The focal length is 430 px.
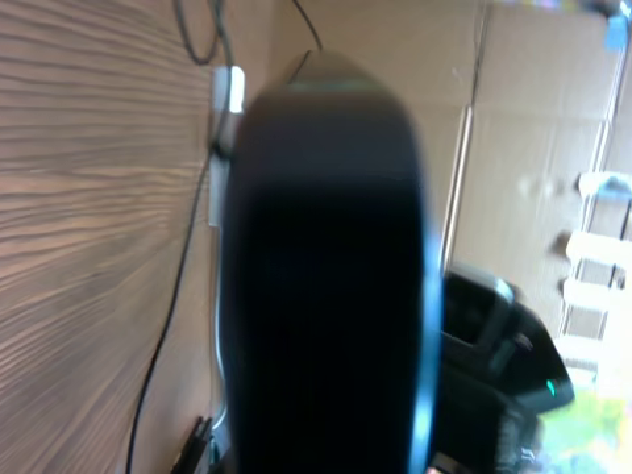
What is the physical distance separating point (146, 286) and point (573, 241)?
0.951m

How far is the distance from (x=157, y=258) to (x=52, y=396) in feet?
0.536

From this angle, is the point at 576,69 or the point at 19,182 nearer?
the point at 19,182

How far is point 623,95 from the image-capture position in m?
0.898

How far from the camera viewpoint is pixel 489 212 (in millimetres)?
975

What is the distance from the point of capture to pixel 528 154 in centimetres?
94.0

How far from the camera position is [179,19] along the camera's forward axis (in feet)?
1.336

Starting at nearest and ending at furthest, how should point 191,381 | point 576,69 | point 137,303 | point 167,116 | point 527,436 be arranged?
point 527,436
point 137,303
point 167,116
point 191,381
point 576,69

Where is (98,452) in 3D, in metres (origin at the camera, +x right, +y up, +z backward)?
(-0.167, -0.165, -0.329)

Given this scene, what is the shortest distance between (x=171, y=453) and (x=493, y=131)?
0.861 m

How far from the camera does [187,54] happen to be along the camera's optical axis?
435mm

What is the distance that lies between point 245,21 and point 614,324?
105.4 centimetres

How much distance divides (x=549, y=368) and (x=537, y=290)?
779 millimetres

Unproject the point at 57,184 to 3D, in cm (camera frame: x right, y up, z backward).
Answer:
(-15.0, 3.0, -25.1)

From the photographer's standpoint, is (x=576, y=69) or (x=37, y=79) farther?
(x=576, y=69)

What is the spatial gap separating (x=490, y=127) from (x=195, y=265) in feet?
2.376

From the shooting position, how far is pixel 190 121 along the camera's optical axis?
0.463m

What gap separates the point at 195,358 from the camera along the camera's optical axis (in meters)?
0.566

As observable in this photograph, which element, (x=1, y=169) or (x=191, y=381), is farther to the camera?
(x=191, y=381)

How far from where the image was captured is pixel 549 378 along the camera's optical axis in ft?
1.020

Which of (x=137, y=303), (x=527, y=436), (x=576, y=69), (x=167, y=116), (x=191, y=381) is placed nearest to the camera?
(x=527, y=436)

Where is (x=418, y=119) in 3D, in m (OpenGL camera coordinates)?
(0.227, 0.262, -0.943)

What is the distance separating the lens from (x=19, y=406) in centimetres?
23.7
